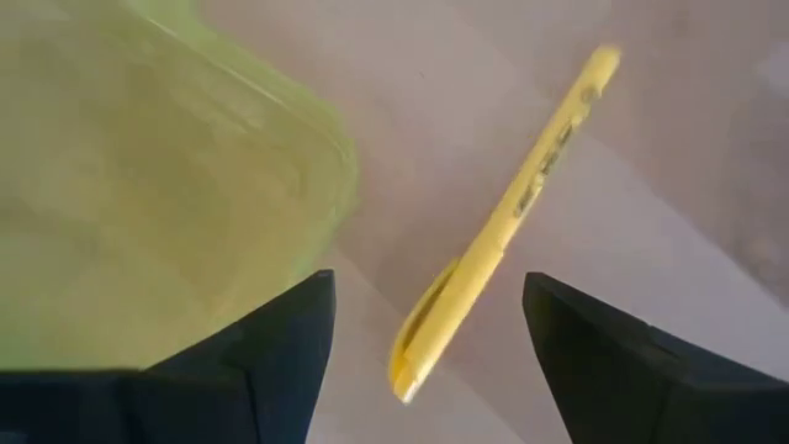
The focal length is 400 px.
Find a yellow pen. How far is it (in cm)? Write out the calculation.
Pixel: (434, 320)
Endpoints: (392, 386), (609, 47)
Size in pixels = sqrt((609 - 392)**2 + (386 - 47)**2) = 403 px
Physical size ~ 14.3 cm
Distance from the camera = focal length * physical size / size in pixels = 400 * 14.3 / 403 = 14.2 cm
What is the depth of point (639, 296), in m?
0.136
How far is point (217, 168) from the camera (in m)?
0.161
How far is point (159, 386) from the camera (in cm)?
3.8
